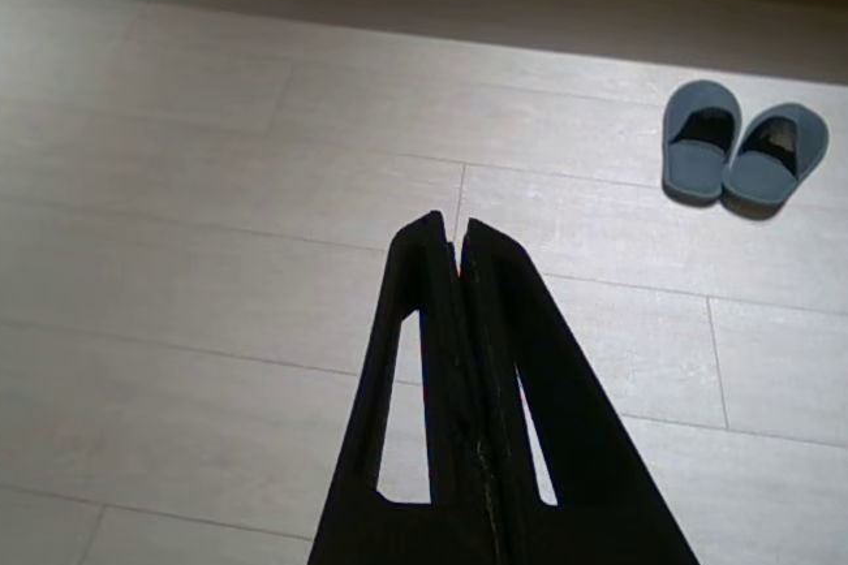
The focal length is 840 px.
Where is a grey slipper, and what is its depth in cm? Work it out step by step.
Position in the image: (702, 111)
Endpoints: (663, 141), (733, 143)
Size in pixels = sqrt((733 - 663)^2 + (143 - 141)^2) = 70 px
True size: about 9.6 cm
Distance = focal length * true size / size in pixels = 840 * 9.6 / 70 = 115.2 cm
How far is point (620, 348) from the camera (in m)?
0.950
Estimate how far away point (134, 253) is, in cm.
101.3
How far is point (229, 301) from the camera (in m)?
0.968
